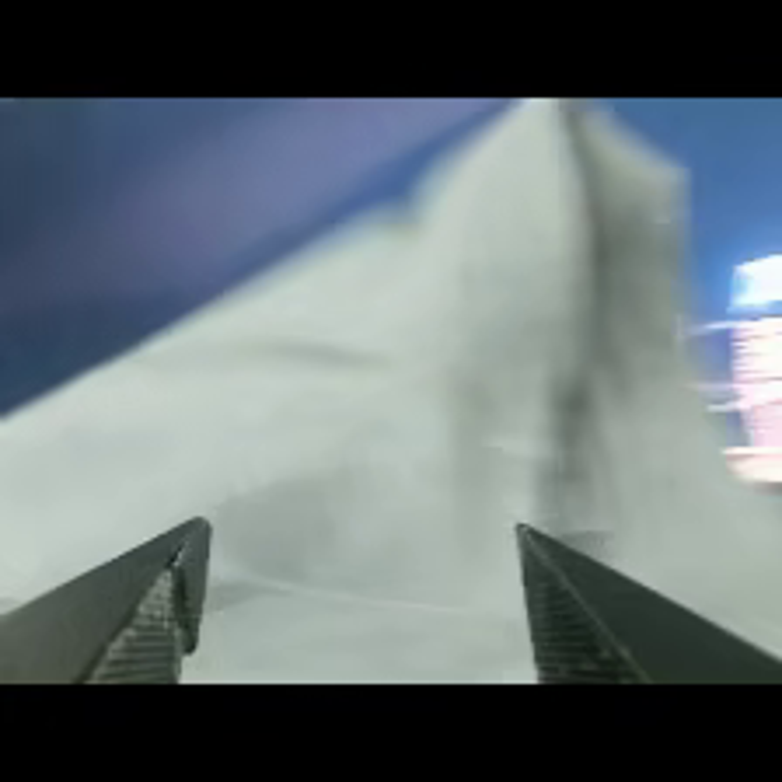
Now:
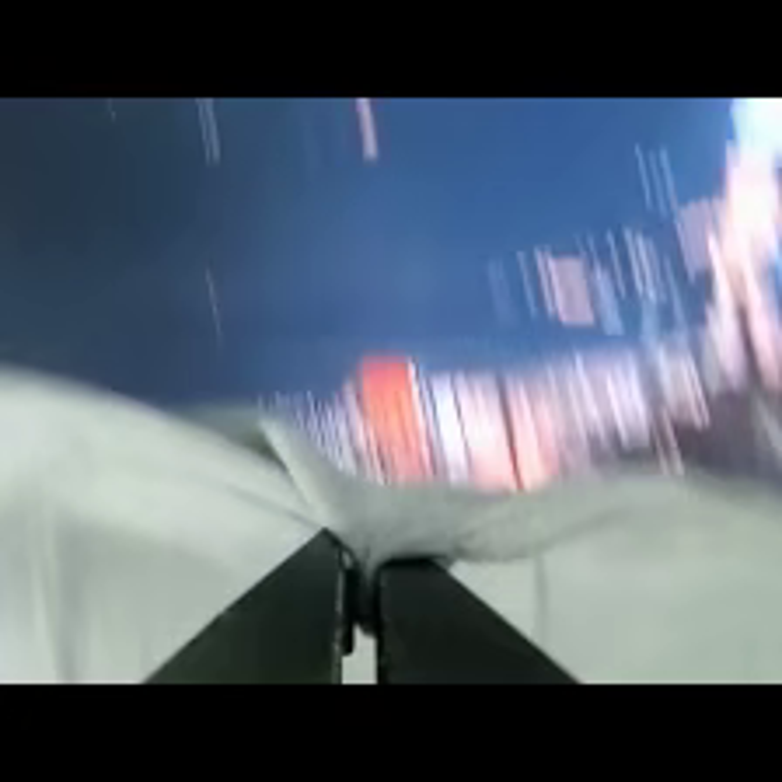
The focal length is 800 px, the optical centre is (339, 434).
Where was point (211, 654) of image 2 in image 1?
on the gripper
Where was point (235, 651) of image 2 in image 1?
on the gripper
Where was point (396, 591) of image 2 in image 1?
on the gripper
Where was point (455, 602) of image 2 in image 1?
on the gripper
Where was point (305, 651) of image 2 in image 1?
on the gripper
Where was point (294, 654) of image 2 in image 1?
on the gripper
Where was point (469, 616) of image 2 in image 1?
on the gripper
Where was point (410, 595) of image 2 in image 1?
on the gripper
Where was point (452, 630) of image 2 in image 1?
on the gripper
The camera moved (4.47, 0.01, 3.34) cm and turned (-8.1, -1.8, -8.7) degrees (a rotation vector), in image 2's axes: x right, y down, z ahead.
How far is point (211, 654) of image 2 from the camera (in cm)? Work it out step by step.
Same point in image 1: it moves with the camera, so can't triangulate
Estimated depth ≈ 10.3 cm
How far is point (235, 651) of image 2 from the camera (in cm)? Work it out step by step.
Same point in image 1: it moves with the camera, so can't triangulate
Estimated depth ≈ 10.5 cm
